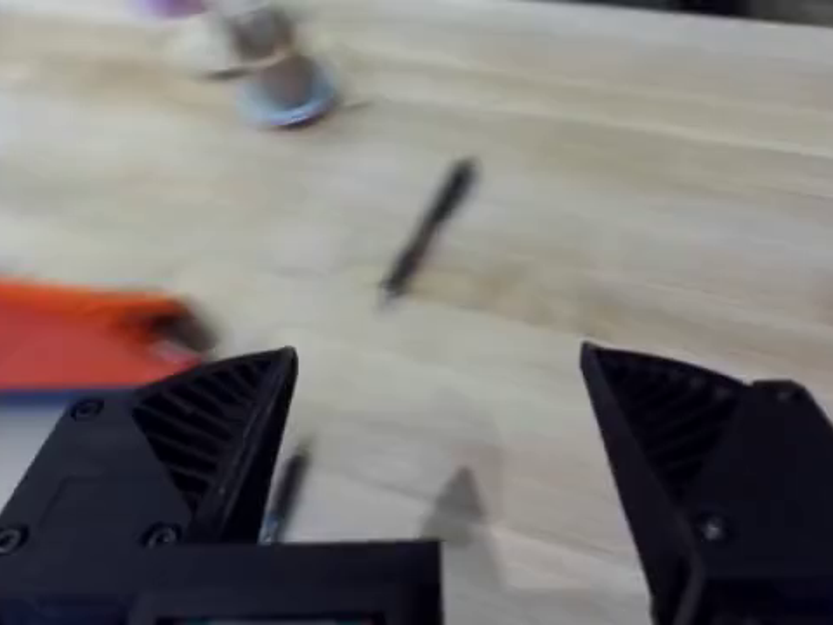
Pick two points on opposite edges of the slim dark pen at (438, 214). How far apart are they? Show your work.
Actual size ≈ 13.1 cm
Endpoints: (387, 300), (471, 160)
Size in pixels = √((471 - 387)² + (300 - 160)²) = 163 px
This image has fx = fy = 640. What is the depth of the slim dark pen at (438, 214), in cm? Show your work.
Depth = focal length × actual size / size in pixels = 640 × 13.1 / 163 = 51.4 cm
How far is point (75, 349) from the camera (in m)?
0.420
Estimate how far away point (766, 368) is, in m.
0.412
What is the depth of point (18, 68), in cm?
61.5
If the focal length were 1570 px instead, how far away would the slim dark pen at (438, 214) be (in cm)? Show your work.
Depth = focal length × actual size / size in pixels = 1570 × 13.1 / 163 = 126.2 cm
